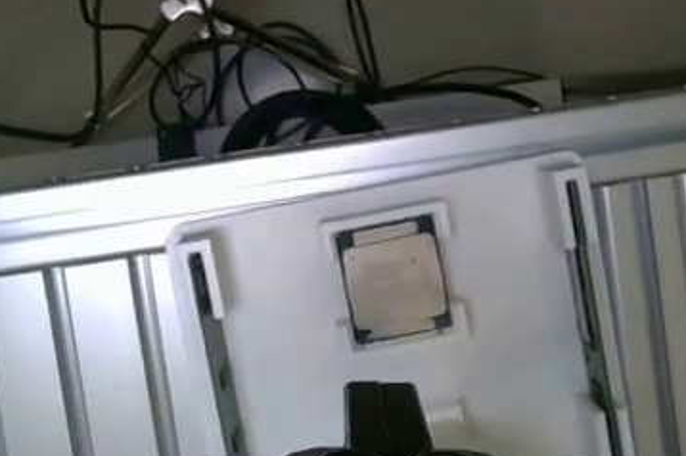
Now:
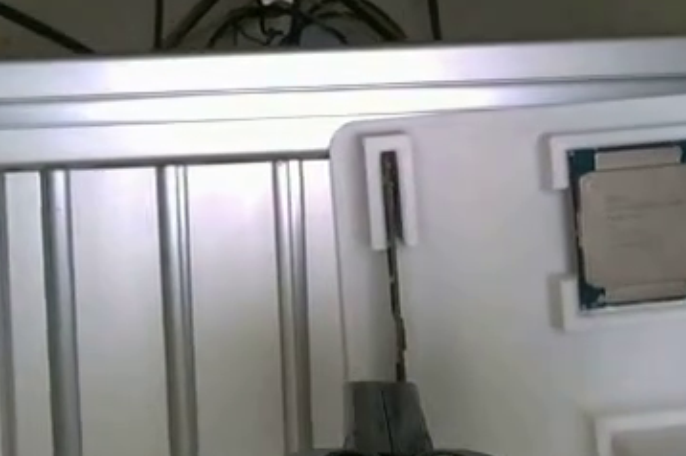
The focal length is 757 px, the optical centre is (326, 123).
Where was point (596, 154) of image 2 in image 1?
[355, 233]
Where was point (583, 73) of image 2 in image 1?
[351, 168]
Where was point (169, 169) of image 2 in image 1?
[52, 271]
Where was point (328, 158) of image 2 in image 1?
[166, 252]
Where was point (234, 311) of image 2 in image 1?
[112, 370]
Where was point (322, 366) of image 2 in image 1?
[181, 408]
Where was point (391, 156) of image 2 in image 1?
[198, 256]
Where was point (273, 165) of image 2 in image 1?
[128, 260]
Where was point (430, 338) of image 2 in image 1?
[253, 376]
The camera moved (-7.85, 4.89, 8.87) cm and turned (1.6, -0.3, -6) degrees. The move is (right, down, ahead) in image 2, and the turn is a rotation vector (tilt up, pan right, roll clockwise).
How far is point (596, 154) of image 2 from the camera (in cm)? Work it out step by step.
Same point in image 1: (355, 233)
Lens distortion: small
Corrected for the turn = (355, 233) rotated by (-1.6, 0.3, 6) degrees = (346, 257)
Parallax in x = 346 - 596 = -250 px
Pixels from centre = 346 - 326 = 20 px
Depth = (focal length * move right - pixels from centre * move ahead) / parallax = (757 * (-7.85) - 20 * 8.87) / (-250) = (-5942.45 - 177.4) / (-250) = -6119.85 / (-250) = 24.5 cm
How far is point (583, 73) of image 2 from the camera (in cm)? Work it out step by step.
Same point in image 1: (351, 168)
Lens distortion: small
Corrected for the turn = (351, 168) rotated by (-1.6, 0.3, 6) degrees = (349, 192)
Parallax in x = 349 - 583 = -234 px
Pixels from centre = 349 - 326 = 23 px
Depth = (focal length * move right - pixels from centre * move ahead) / parallax = (757 * (-7.85) - 23 * 8.87) / (-234) = (-5942.45 - 204.01) / (-234) = -6146.46 / (-234) = 26.3 cm
